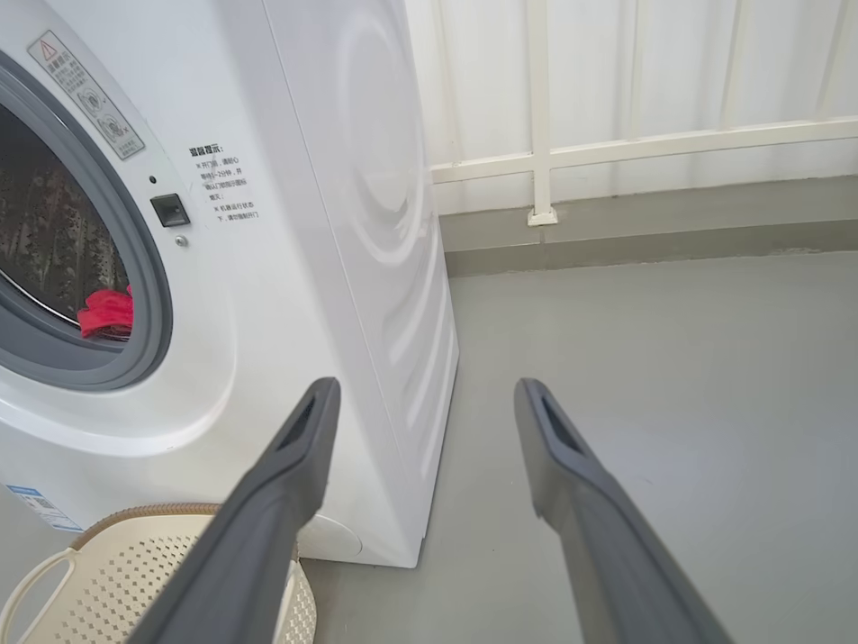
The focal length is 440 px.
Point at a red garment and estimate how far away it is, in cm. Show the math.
Pixel: (107, 318)
Opposite edges: (103, 290), (108, 336)
Apparent size = √((108 − 103)² + (336 − 290)²) = 46 px
True size ≈ 5.5 cm
Distance from the camera = focal length × true size / apparent size = 440 × 5.5 / 46 = 52.6 cm
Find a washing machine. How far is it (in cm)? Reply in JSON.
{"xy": [155, 149], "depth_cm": 28.3}
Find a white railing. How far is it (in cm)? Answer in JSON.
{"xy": [571, 156], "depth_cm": 108.9}
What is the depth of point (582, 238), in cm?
106.0
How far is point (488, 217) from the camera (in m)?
1.265
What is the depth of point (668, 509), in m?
0.556
